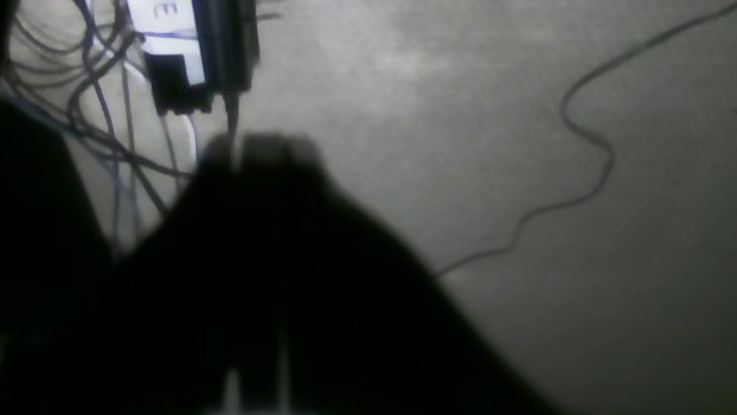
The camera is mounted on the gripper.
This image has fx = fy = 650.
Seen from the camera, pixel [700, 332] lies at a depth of 1.111 meters.
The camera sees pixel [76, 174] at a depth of 0.809 meters.
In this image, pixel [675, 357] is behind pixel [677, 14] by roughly 0.424 meters.
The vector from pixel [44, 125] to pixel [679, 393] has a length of 1.135 meters.
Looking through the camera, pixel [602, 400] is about 1.232 meters away.
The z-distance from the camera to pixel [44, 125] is 0.752 meters.
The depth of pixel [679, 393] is 1.229 meters.
